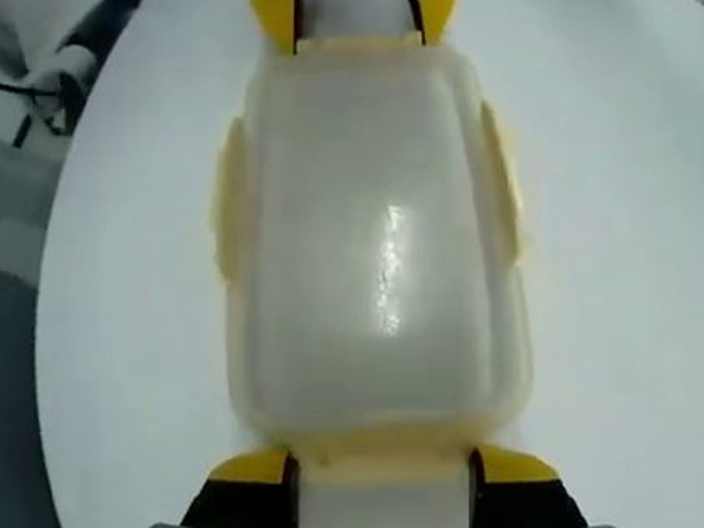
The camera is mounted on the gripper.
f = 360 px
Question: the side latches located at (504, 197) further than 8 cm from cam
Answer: yes

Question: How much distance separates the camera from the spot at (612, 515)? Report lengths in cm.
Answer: From the viewpoint of this photo, the spot at (612, 515) is 9.6 cm away.

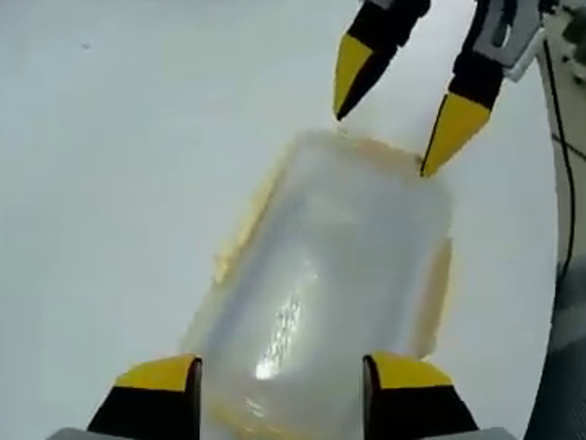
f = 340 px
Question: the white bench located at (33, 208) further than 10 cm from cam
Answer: yes

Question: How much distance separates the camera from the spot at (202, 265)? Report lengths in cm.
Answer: From the viewpoint of this photo, the spot at (202, 265) is 23.5 cm away.

